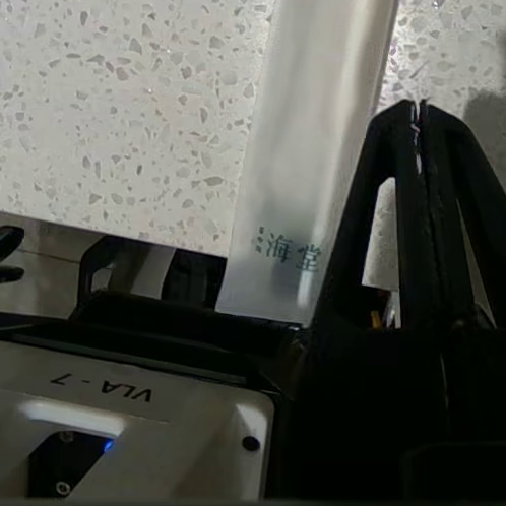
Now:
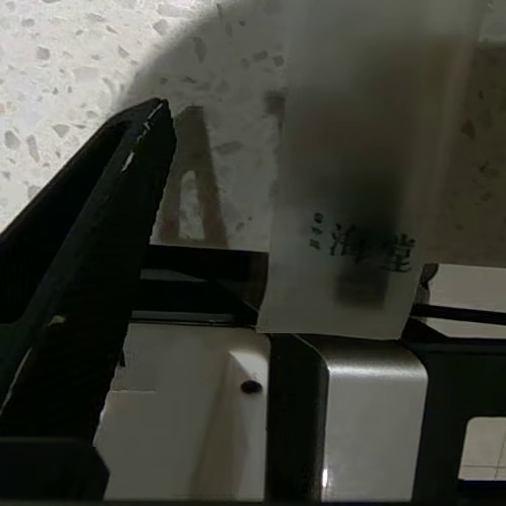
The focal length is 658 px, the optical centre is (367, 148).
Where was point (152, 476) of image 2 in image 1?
[148, 479]
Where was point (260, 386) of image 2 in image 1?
[258, 444]
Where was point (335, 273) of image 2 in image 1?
[269, 270]
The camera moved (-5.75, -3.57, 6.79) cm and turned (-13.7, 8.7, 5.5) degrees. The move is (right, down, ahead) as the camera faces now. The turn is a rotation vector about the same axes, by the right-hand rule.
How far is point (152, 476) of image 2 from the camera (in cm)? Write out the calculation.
In image 1: (148, 479)
Lens distortion: small
Corrected for the turn = (148, 479) rotated by (13.7, -8.7, -5.5) degrees = (81, 336)
Parallax in y = 336 - 476 = -140 px
Pixels from centre = 336 - 148 = 188 px
Depth = (focal length · move down - pixels from centre · move ahead) / parallax = (658 · (-3.57) - 188 · 6.79) / (-140) = (-2349.06 - 1276.52) / (-140) = -3625.58 / (-140) = 25.9 cm
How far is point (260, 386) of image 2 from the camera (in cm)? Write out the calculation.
In image 1: (258, 444)
Lens distortion: small
Corrected for the turn = (258, 444) rotated by (13.7, -8.7, -5.5) degrees = (185, 290)
Parallax in y = 290 - 386 = -96 px
Pixels from centre = 290 - 148 = 142 px
Depth = (focal length · move down - pixels from centre · move ahead) / parallax = (658 · (-3.57) - 142 · 6.79) / (-96) = (-2349.06 - 964.18) / (-96) = -3313.24 / (-96) = 34.5 cm
